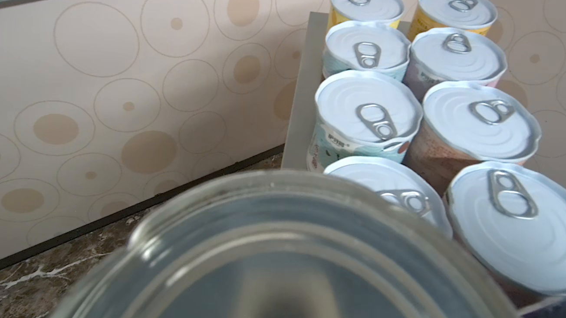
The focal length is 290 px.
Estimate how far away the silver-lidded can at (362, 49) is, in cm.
25.2
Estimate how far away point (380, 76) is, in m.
0.226
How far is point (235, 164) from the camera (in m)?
0.721
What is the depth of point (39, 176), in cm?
50.5
